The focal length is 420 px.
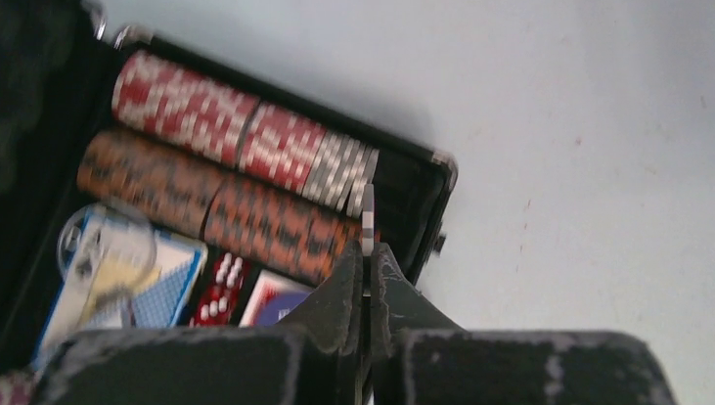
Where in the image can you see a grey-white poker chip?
(368, 215)

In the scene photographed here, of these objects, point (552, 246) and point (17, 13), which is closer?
point (17, 13)

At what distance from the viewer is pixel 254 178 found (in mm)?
240

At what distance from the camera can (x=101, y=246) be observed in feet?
0.76

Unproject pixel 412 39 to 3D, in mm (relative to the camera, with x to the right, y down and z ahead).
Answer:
(37, -109, 280)

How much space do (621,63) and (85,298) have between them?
0.38 metres

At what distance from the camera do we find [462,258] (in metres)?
0.28

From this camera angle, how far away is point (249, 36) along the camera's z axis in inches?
10.64

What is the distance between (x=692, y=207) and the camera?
0.982ft

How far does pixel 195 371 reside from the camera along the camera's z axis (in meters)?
0.03

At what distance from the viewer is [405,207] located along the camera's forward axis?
25.1 cm

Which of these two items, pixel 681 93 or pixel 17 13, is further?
pixel 681 93

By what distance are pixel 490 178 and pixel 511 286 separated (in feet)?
0.25

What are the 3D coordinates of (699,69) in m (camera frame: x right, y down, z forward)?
(0.254, -0.098, 0.299)

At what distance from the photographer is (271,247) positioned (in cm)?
22.9

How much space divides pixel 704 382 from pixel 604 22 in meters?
0.28

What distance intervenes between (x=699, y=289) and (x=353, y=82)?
0.969 feet

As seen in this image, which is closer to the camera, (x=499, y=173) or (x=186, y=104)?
(x=186, y=104)
